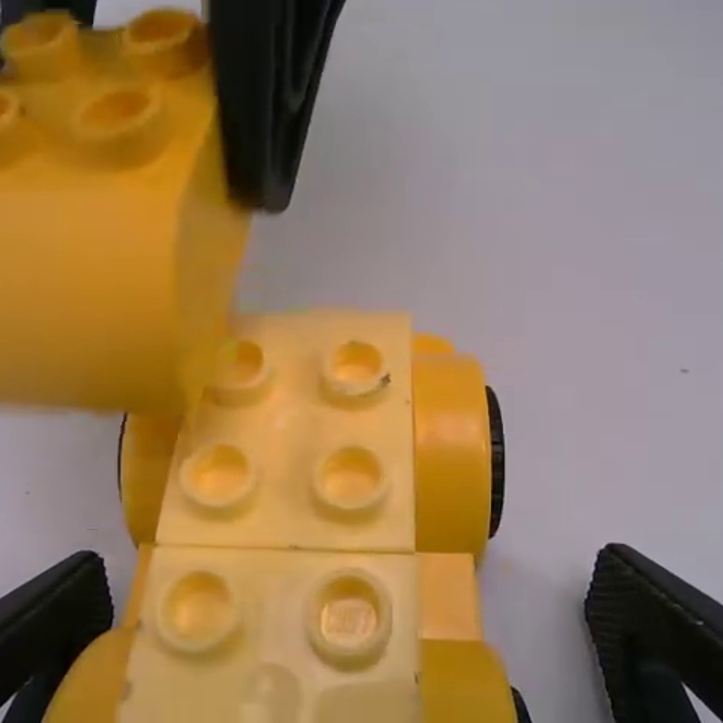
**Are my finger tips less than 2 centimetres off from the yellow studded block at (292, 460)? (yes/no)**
no

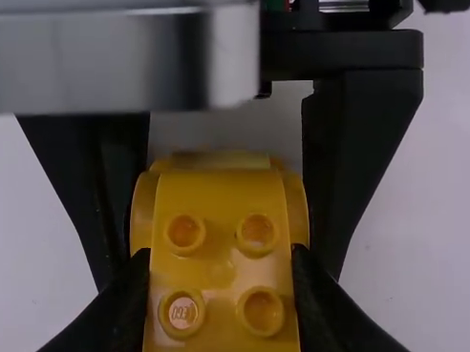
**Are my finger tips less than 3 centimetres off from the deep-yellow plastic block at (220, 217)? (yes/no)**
yes

